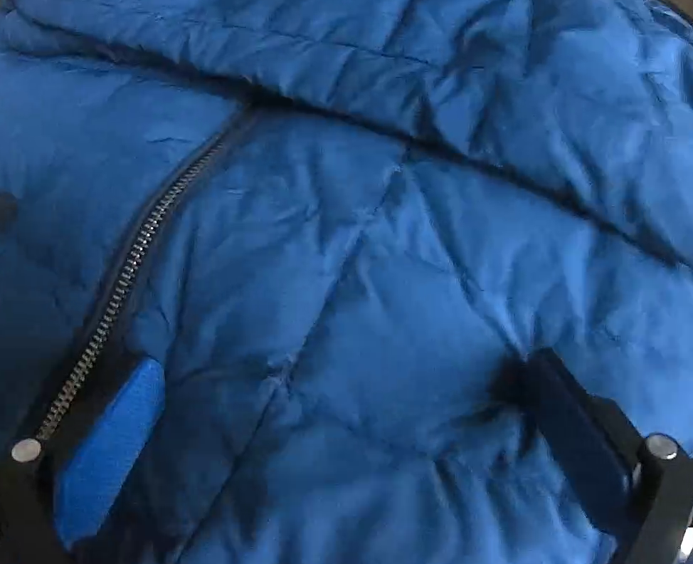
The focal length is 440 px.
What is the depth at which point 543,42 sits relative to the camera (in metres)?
0.129

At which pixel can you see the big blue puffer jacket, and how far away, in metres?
(418, 208), 0.128 metres

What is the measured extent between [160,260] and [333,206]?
2.14 inches

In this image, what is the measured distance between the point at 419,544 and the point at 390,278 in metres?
0.069

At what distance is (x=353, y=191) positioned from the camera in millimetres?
131

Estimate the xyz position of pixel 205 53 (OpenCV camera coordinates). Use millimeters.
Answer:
(-57, -90, 152)

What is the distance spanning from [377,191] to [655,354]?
10.1 cm

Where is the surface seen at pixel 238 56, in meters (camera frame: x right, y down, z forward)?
(-0.042, -0.085, 0.149)

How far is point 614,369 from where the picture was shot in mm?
106

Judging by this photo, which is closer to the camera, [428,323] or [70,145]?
[428,323]

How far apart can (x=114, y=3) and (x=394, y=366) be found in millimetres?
213

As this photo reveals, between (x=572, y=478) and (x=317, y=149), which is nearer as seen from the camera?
(x=572, y=478)

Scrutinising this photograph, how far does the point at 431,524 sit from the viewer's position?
3.60 inches

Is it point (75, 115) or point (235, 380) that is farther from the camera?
point (75, 115)

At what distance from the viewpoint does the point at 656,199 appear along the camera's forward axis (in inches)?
4.48

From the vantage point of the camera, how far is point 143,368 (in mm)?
98

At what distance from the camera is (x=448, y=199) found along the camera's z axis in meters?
0.130

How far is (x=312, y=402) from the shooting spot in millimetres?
102
